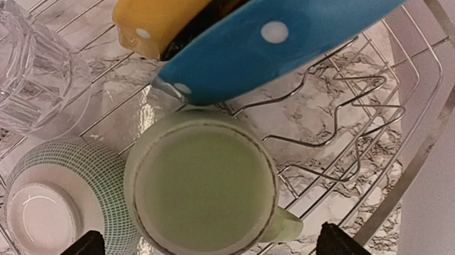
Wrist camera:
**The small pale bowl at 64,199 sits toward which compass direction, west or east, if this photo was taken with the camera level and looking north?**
west

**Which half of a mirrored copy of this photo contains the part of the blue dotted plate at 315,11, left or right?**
left

